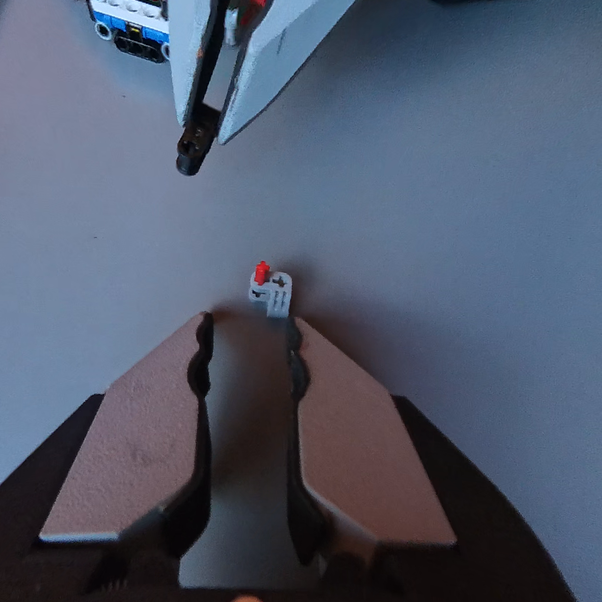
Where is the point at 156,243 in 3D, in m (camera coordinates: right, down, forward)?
(-0.063, -0.023, 0.159)

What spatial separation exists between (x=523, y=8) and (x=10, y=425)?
1.060 feet

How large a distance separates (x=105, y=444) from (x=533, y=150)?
0.754 feet

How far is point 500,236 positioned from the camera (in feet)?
0.63

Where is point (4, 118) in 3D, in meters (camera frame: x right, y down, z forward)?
(-0.133, -0.080, 0.166)

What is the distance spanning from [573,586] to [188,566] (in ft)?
0.46

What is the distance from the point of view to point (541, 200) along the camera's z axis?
0.20 m

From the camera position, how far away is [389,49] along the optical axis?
8.74 inches

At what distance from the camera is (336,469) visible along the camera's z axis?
7.3 centimetres

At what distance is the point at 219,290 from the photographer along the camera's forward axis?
157mm

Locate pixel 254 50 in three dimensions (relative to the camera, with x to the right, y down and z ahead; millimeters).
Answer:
(-14, -66, 114)

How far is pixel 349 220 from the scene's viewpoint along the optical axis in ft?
0.59

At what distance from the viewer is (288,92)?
20.1 cm

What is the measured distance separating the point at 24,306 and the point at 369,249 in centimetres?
14.5

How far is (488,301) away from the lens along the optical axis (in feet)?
0.59

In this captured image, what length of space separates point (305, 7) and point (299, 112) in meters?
0.09

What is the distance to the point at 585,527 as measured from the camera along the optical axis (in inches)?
5.90
